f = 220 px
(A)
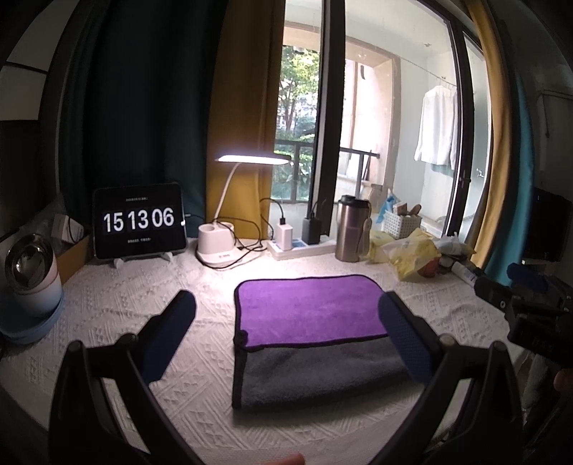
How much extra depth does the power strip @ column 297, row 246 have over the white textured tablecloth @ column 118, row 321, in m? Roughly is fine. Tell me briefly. It's 0.32 m deeper.
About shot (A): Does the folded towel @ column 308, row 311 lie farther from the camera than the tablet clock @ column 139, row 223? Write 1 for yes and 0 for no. 0
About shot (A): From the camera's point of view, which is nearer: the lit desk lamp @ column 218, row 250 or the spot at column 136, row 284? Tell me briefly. The spot at column 136, row 284 is nearer the lens.
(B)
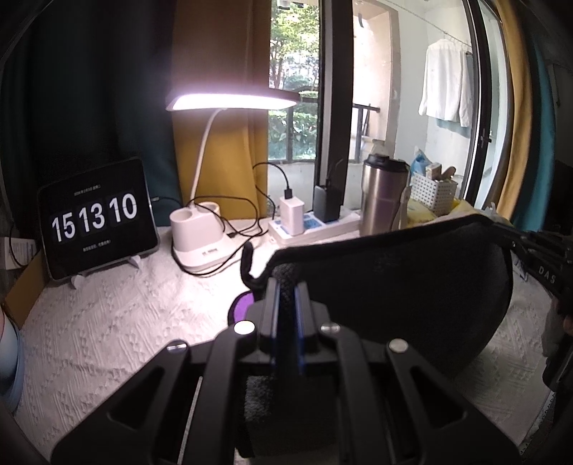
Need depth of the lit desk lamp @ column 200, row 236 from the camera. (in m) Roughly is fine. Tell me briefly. I'd estimate 0.36 m.
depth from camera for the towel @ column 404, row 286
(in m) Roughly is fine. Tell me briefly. Estimated at 0.13 m.
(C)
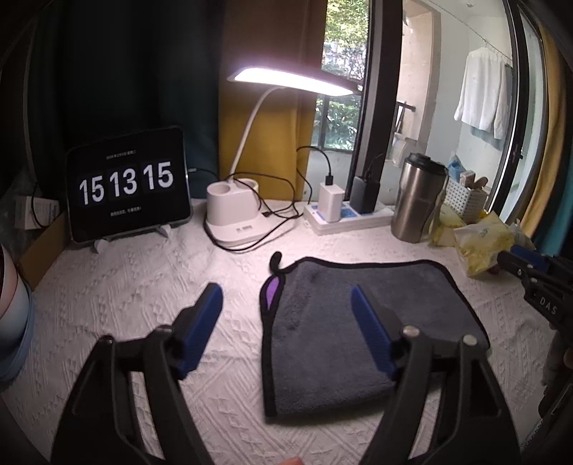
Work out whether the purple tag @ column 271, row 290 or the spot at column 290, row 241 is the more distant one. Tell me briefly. The farther one is the spot at column 290, row 241.
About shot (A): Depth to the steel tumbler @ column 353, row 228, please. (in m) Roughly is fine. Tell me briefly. Roughly 0.52 m.
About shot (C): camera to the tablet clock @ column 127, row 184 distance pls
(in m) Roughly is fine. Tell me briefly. 0.31 m or so.
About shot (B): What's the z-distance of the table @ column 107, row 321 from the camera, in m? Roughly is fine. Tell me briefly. 0.21 m, roughly.
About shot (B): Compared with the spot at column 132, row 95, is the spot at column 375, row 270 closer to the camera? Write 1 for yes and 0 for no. 1
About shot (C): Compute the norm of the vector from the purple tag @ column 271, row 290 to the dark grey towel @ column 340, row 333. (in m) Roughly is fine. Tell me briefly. It's about 0.10 m.
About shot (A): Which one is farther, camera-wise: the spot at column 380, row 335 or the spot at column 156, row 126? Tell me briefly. That's the spot at column 156, row 126.
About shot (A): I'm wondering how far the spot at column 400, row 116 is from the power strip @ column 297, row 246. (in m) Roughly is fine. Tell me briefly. Somewhere around 2.33 m.
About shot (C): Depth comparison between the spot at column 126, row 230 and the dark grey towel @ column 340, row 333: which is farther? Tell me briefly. The spot at column 126, row 230 is further away.
